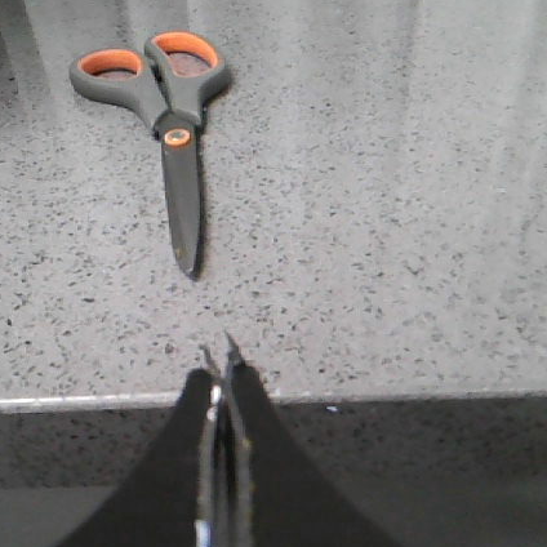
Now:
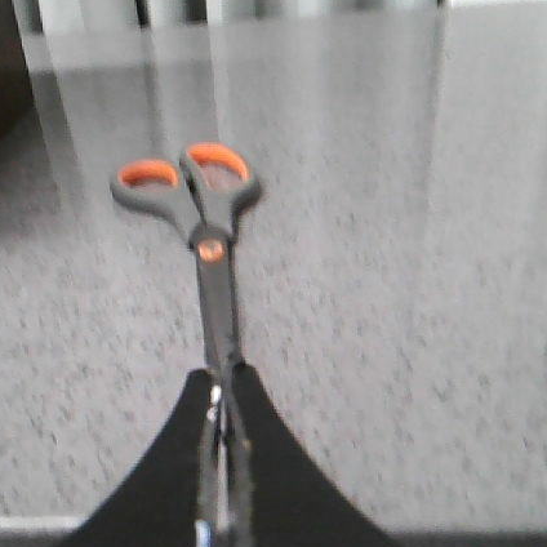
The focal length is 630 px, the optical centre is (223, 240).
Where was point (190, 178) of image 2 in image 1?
[156, 67]
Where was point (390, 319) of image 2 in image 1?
[363, 201]
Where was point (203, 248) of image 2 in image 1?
[169, 136]
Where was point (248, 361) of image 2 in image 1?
[215, 245]
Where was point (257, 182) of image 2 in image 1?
[227, 70]
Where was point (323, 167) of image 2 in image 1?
[298, 54]
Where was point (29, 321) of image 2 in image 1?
out of view
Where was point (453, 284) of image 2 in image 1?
[430, 166]
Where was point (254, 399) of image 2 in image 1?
on the gripper
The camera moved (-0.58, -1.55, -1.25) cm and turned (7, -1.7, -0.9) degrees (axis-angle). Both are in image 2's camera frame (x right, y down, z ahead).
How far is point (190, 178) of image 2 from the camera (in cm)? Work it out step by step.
Match in image 1: (156, 67)
Lens distortion: small
Corrected for the turn = (156, 67) rotated by (-7, 1.7, 0.9) degrees = (178, 147)
Parallax in y = 147 − 178 = -31 px
Pixels from centre = 147 − 240 = -93 px
Depth = (focal length × move down − pixels from centre × move ahead) / parallax = (630 × (-1.55) − (-93) × (-1.25)) / (-31) = (-976.5 − 116.25) / (-31) = -1092.75 / (-31) = 35.2 cm
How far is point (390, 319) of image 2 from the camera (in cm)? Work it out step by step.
Match in image 1: (363, 201)
Lens distortion: small
Corrected for the turn = (363, 201) rotated by (-7, 1.7, 0.9) degrees = (383, 280)
Parallax in y = 280 − 319 = -39 px
Pixels from centre = 280 − 240 = 40 px
Depth = (focal length × move down − pixels from centre × move ahead) / parallax = (630 × (-1.55) − 40 × (-1.25)) / (-39) = (-976.5 − (-50)) / (-39) = -926.5 / (-39) = 23.8 cm
